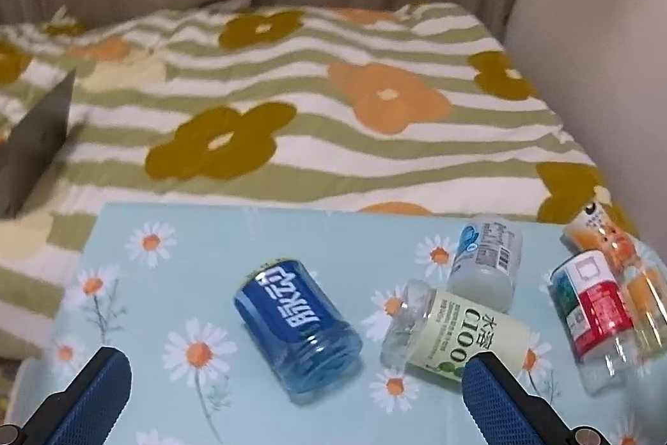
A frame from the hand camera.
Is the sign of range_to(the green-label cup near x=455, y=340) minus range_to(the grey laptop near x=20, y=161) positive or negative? negative
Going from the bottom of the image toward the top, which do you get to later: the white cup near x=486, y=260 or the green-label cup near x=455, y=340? the white cup
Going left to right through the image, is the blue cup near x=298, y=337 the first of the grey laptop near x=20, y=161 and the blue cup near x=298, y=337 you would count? no
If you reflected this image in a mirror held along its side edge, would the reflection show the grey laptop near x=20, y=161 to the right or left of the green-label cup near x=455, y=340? right
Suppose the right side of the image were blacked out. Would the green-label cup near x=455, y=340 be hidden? yes
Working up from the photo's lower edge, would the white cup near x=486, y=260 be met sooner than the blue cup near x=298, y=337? no
